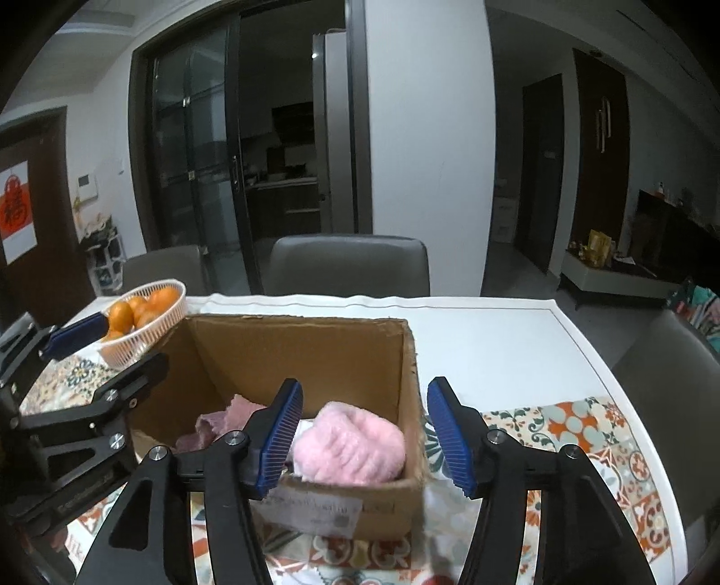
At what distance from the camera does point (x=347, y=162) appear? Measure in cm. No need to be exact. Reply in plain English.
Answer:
Roughly 127 centimeters.
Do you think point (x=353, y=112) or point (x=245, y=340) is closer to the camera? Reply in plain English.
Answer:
Point (x=245, y=340), I think.
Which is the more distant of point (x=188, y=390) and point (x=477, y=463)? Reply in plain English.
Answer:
Point (x=188, y=390), I'd say.
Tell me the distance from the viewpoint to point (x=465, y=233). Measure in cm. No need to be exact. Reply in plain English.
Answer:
Point (x=465, y=233) sits about 127 centimeters away.
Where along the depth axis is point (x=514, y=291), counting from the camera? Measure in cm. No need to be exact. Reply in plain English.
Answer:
The camera is 210 centimeters from point (x=514, y=291).
